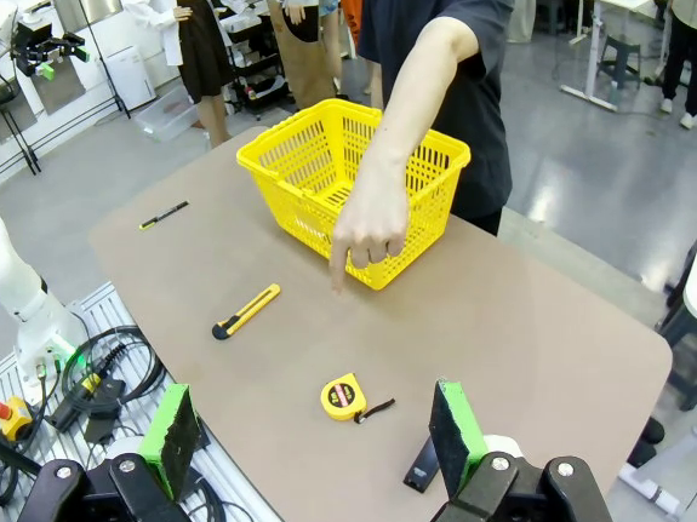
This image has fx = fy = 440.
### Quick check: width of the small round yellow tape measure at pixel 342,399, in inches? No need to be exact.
2 inches.

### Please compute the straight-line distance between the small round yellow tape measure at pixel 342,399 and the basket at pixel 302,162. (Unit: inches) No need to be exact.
19 inches.

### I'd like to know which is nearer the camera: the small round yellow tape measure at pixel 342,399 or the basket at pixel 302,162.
The small round yellow tape measure.

